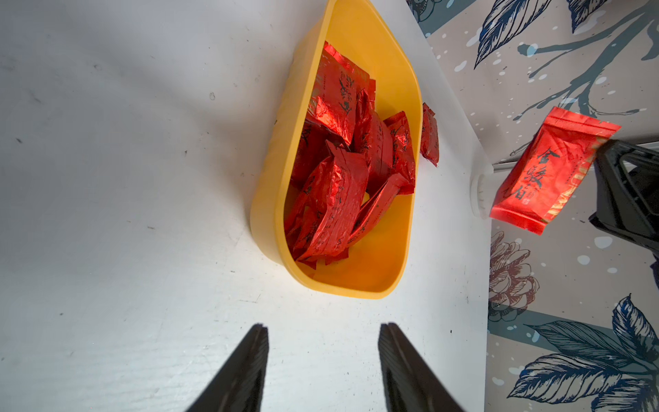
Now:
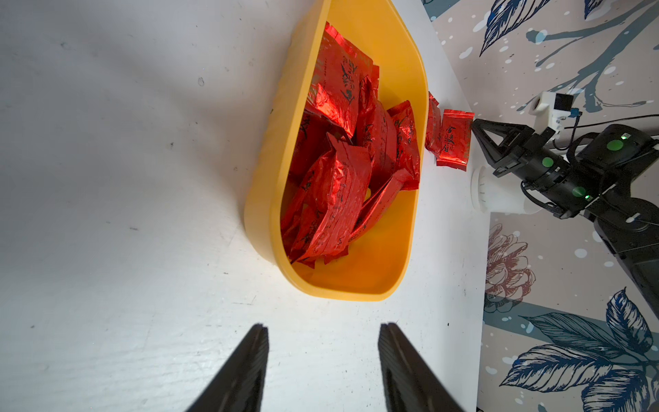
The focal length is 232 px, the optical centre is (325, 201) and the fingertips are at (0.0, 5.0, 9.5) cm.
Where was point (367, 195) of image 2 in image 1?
[365, 199]
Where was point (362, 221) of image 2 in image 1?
[360, 223]
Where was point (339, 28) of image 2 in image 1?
[337, 47]
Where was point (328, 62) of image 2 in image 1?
[327, 77]
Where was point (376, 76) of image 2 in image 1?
[372, 89]
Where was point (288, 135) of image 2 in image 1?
[291, 143]
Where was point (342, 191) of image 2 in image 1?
[340, 193]
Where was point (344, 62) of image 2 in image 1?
[341, 77]
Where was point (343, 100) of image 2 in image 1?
[341, 111]
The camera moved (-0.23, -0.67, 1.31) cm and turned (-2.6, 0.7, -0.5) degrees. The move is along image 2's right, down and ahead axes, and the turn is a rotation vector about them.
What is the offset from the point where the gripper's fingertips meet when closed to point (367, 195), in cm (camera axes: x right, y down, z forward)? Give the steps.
In image 1: (365, 199)
Lens distortion: small
Without the rotation = (365, 199) rotated by (2.6, -0.7, 0.5) degrees = (362, 189)
Disparity in y = 189 − 195 = -6 px, too small to triangulate
Estimated depth ≈ 22.5 cm
Right of the camera = (x − centre x) × depth / focal length = (367 − 325) × 22.5 / 232 = 4.1 cm
Down from the camera = (y − centre y) × depth / focal length = (195 − 201) × 22.5 / 232 = -0.6 cm
From the fingertips = (right, down, depth) − fingertips = (4.1, -0.6, 22.5) − (0.0, 5.0, 9.5) = (4.1, -5.6, 13.0) cm
Between the fingers? no
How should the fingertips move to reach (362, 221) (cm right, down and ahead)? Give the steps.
In image 1: (360, 223)
Lens distortion: small
Without the rotation = (360, 223) rotated by (2.6, -0.7, 0.5) degrees = (357, 213)
Disparity in y = 213 − 221 = -8 px, too small to triangulate
Estimated depth ≈ 19.9 cm
Right of the camera = (x − centre x) × depth / focal length = (362 − 325) × 19.9 / 232 = 3.2 cm
Down from the camera = (y − centre y) × depth / focal length = (221 − 201) × 19.9 / 232 = 1.7 cm
From the fingertips = (right, down, depth) − fingertips = (3.2, 1.7, 19.9) − (0.0, 5.0, 9.5) = (3.2, -3.3, 10.4) cm
Between the fingers? no
